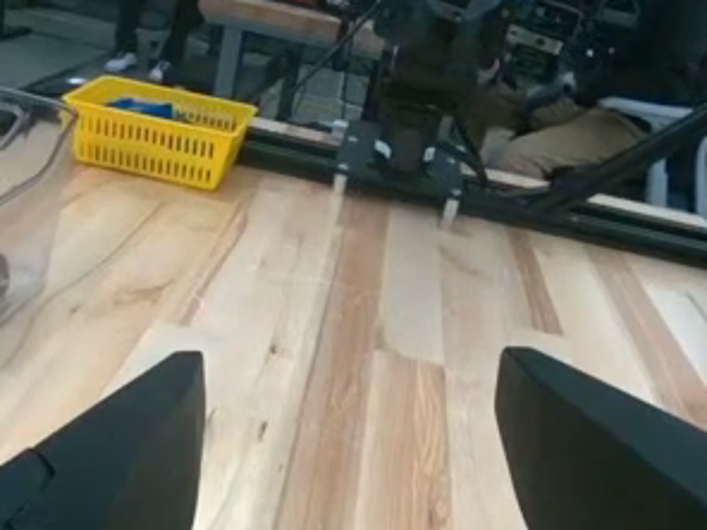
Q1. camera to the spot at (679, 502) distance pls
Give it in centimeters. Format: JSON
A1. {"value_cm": 6.9}

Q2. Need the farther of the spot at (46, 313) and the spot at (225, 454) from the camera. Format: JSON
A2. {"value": "spot at (46, 313)"}

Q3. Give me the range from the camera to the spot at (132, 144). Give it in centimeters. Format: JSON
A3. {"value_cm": 65.4}

